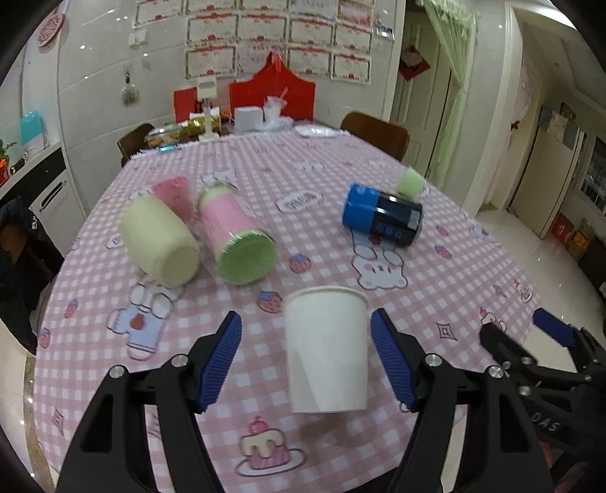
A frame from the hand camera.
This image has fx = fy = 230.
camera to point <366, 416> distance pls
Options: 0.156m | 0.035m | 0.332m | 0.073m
0.156m

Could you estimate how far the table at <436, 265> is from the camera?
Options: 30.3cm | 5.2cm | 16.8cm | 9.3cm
30.3cm

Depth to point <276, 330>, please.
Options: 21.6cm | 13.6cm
21.6cm

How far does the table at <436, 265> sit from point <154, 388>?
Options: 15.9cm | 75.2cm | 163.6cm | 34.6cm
34.6cm

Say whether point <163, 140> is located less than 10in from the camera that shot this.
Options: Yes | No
No

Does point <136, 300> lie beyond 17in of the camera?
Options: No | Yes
No

